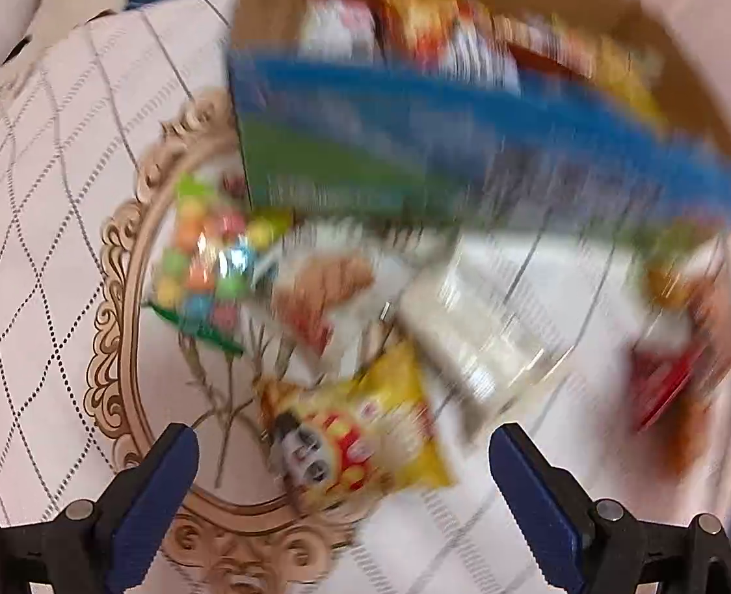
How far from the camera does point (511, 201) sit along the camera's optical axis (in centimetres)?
17.5

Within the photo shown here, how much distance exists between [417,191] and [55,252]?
0.752 feet

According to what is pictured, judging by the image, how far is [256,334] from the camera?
0.206 m

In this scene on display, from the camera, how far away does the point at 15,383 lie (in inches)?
7.22

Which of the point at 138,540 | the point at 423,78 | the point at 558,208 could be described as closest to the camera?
the point at 138,540

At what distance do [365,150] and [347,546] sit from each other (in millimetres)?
195

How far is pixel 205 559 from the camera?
17.5cm

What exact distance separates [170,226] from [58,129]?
0.520ft

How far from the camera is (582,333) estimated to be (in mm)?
209

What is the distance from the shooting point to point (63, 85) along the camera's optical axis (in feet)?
0.763

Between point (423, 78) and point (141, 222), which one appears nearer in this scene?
point (423, 78)

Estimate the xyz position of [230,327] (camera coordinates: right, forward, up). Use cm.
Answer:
(-7.2, 20.5, -1.6)

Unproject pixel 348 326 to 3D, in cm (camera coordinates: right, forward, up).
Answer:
(-0.9, 20.6, -1.5)

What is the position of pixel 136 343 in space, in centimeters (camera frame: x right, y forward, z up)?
(-13.0, 20.0, -2.6)

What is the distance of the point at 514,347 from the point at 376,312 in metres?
0.078

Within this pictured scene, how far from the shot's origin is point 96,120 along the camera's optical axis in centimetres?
22.3

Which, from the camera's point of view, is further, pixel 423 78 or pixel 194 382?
pixel 194 382

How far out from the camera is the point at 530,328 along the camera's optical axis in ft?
0.684

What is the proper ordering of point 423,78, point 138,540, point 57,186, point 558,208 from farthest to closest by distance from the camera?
1. point 57,186
2. point 558,208
3. point 423,78
4. point 138,540

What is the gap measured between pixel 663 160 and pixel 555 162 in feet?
0.165

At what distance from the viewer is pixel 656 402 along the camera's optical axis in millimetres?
188

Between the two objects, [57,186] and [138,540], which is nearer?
[138,540]

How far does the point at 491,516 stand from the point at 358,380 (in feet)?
0.364
